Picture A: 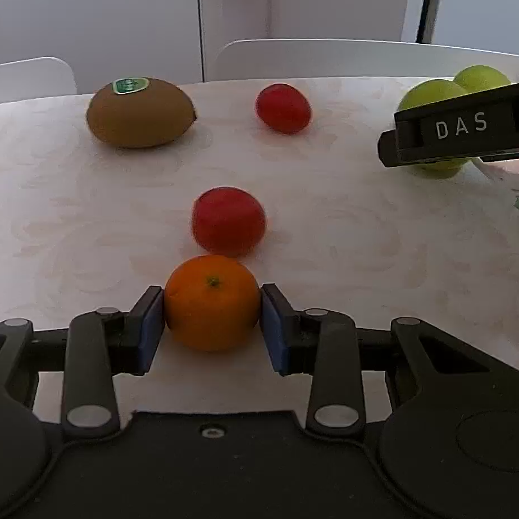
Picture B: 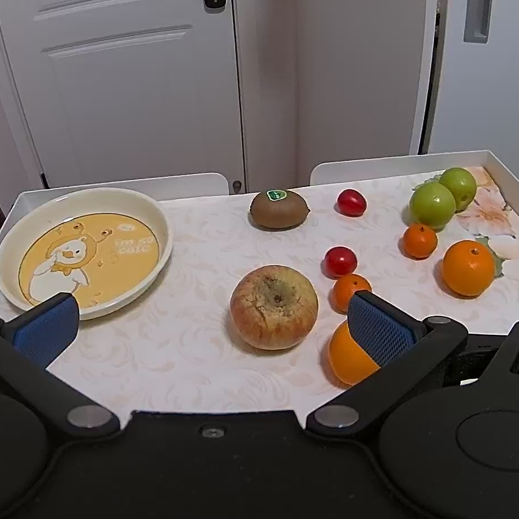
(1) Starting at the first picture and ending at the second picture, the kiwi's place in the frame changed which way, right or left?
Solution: right
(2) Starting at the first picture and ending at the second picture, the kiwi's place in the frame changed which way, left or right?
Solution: right
